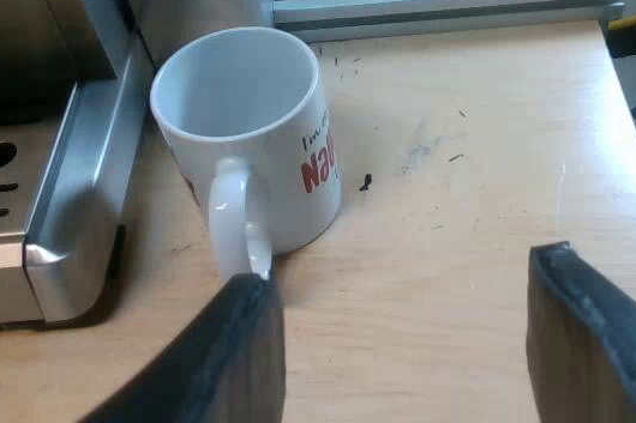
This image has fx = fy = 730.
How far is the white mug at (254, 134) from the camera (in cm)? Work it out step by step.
Real size: about 12.1 cm
Edges: (212, 34), (301, 245)
Size in the image = sqrt((301 - 212)^2 + (245 - 34)^2) = 229 px
Distance from the camera = focal length * real size / size in the image = 730 * 12.1 / 229 = 38.6 cm
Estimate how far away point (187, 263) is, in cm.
40.1
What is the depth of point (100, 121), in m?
0.406
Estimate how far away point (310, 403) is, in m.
0.342
